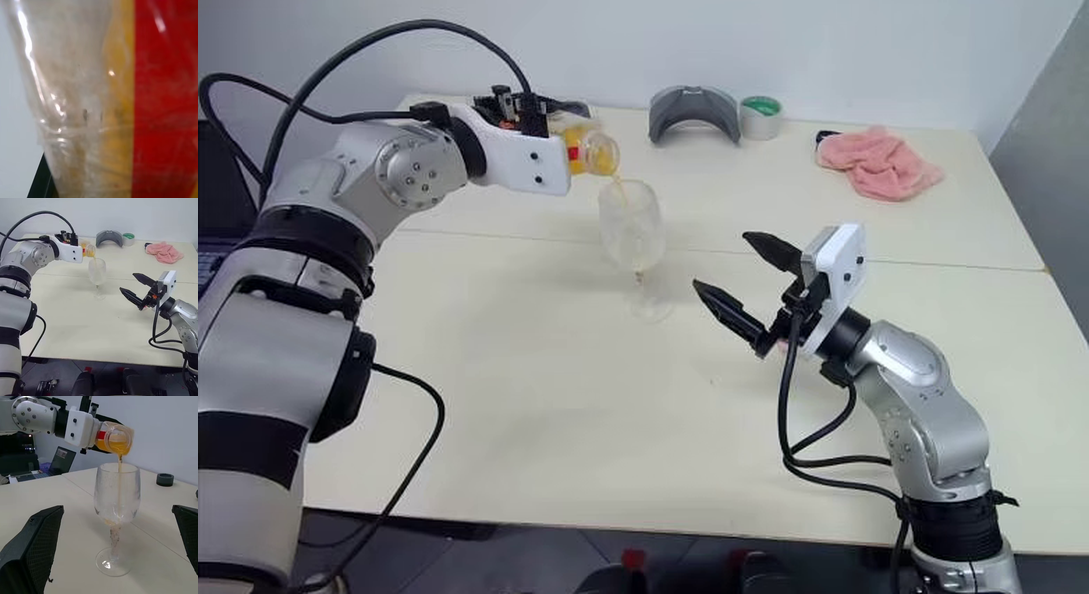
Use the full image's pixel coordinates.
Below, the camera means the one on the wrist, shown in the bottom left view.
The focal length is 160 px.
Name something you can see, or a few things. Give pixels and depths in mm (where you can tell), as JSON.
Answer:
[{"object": "orange drink", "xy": [119, 474]}, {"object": "black cap-like ring", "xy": [165, 479]}, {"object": "bottle", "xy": [114, 439], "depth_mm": 233}]

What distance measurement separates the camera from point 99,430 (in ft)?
0.804

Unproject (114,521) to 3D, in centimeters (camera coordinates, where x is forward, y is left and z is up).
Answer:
(23.7, -2.3, -3.9)

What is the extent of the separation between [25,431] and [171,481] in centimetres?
52.9

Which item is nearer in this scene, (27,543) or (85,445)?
(27,543)

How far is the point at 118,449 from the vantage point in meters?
0.238

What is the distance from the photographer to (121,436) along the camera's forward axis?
9.12 inches

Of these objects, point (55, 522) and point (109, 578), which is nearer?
point (55, 522)

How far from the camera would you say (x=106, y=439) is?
236 millimetres

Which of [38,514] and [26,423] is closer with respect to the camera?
[38,514]

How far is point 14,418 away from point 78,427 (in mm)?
111

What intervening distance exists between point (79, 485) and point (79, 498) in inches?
5.20

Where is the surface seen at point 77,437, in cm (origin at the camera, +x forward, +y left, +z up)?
(23.4, 3.1, 8.3)

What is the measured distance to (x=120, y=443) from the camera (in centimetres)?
23.4

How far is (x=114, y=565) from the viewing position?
0.924 feet

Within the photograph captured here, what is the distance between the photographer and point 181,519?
0.299 ft

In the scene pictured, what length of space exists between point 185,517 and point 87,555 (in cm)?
24.9

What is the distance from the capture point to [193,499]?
51.0cm
